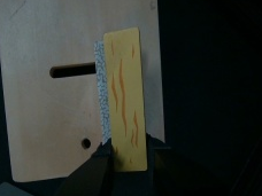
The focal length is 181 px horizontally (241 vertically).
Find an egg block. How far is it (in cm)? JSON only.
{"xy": [125, 87], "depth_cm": 11.9}
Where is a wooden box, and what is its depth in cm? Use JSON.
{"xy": [48, 82], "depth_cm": 16.5}
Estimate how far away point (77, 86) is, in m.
0.17
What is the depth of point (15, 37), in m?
0.16
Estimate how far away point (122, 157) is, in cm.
12.4
